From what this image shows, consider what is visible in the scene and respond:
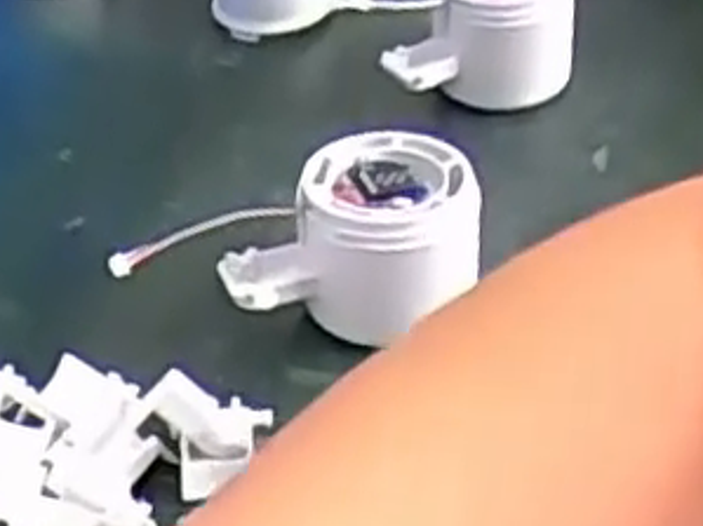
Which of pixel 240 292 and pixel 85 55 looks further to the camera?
pixel 85 55

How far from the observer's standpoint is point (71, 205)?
0.55 meters

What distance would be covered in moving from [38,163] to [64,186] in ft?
0.09

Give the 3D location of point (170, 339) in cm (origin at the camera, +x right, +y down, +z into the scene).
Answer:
(-6.0, 2.5, 49.0)

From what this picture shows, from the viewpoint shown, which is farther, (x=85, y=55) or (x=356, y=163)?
(x=85, y=55)

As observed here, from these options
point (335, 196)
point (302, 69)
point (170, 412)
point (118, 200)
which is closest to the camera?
point (170, 412)

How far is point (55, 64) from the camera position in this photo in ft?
2.21

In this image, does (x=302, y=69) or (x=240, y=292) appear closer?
(x=240, y=292)

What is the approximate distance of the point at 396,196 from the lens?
0.46m

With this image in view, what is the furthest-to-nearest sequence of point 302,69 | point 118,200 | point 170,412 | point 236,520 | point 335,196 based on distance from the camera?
point 302,69 > point 118,200 > point 335,196 > point 170,412 > point 236,520

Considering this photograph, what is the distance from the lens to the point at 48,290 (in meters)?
0.55

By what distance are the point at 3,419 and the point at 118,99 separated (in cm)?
25.8

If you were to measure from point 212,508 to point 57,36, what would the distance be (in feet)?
1.44

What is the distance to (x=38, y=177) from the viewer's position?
0.57 m

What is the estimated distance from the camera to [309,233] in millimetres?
464

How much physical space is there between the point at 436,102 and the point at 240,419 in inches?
8.20

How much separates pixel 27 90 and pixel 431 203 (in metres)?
0.27

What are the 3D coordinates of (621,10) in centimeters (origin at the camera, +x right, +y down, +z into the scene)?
(13.5, -12.6, 72.1)

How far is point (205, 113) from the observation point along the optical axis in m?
0.63

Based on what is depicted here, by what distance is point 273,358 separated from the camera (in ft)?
1.55

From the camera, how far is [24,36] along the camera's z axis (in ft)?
2.25

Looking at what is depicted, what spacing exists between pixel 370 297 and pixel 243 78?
0.21m

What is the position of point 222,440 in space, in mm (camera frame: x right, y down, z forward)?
(-37, 51, 424)
